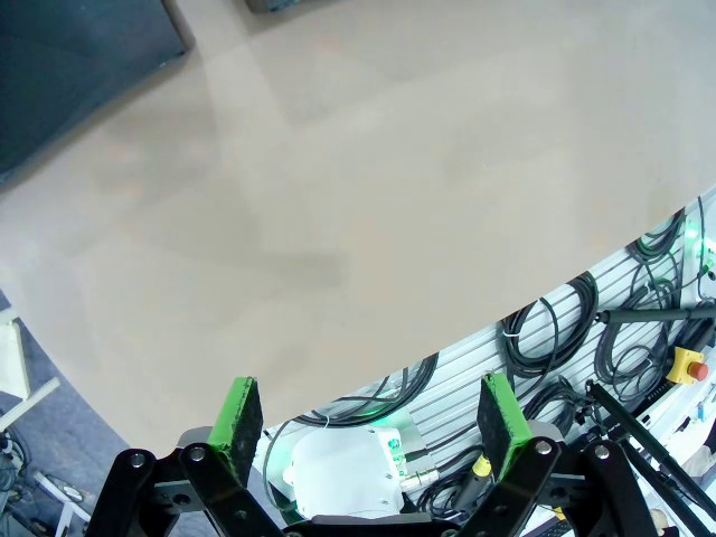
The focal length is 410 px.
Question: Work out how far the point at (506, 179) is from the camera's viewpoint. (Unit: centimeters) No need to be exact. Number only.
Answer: 30

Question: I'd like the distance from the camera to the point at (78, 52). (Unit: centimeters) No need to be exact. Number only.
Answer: 17

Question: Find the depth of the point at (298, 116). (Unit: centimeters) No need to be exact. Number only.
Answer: 25

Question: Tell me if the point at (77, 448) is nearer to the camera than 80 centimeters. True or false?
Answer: False.

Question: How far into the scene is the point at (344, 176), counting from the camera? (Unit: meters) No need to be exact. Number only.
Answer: 0.27

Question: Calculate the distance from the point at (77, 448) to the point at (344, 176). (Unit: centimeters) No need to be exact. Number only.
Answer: 183

